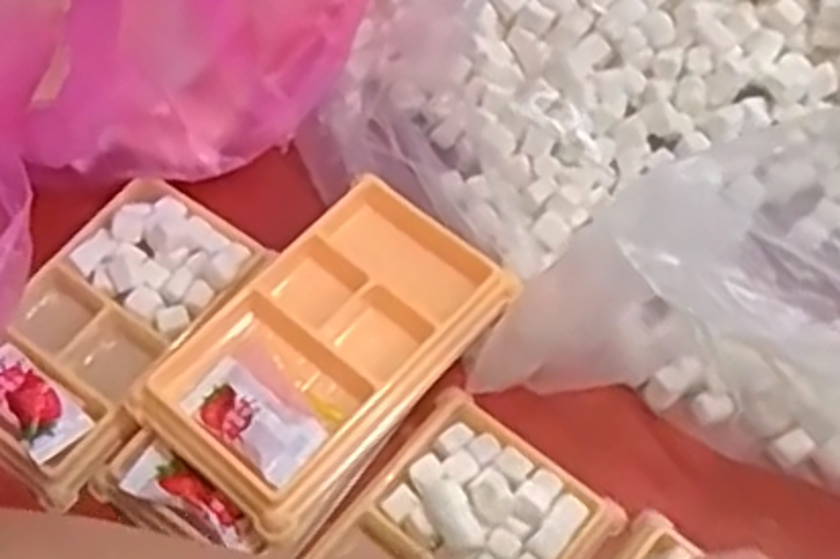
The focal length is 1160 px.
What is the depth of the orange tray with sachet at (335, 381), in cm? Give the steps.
Edges: (432, 219), (211, 483)
Actual size ≈ 13.1 cm
Size in the image = √((432 − 211)² + (483 − 219)²) = 344 px
Distance = focal length × actual size / size in the image = 1160 × 13.1 / 344 = 44.2 cm
